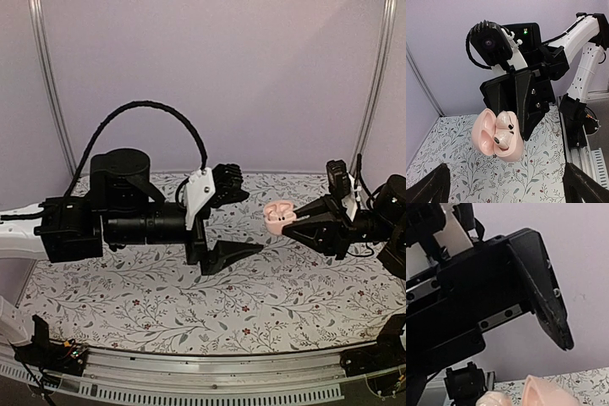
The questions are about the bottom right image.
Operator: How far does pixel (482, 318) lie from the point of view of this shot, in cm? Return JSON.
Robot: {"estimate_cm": 20.9}
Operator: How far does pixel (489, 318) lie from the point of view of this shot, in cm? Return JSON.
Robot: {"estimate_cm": 21.2}
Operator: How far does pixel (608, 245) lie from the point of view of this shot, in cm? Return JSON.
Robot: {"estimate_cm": 76.9}
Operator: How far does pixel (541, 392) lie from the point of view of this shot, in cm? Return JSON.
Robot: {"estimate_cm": 8.7}
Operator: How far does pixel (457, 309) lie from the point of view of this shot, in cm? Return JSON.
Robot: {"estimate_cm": 19.8}
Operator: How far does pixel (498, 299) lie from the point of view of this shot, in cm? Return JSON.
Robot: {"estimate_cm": 20.8}
